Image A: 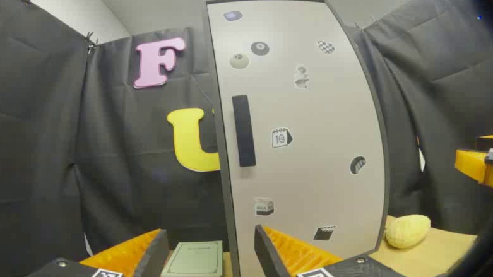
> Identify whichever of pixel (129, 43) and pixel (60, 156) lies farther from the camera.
Pixel (129, 43).
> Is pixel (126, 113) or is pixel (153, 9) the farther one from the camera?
Pixel (153, 9).
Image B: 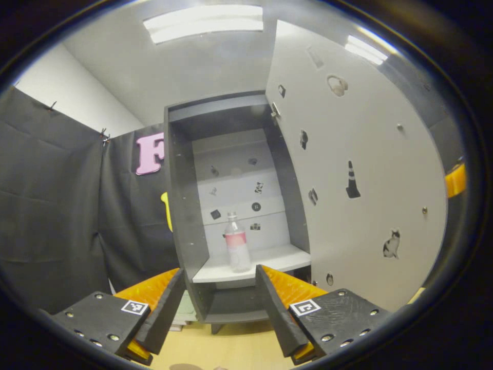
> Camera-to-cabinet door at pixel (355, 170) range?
21.3 centimeters.
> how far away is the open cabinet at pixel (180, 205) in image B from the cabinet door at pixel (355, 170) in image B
43.8 centimeters.
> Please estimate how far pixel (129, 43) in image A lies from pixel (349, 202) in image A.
117.3 centimeters.
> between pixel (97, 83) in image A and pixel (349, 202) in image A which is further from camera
Pixel (97, 83) in image A.
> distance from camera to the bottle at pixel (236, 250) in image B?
42.2 centimeters.
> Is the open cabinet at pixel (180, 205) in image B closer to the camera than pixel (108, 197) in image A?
Yes.
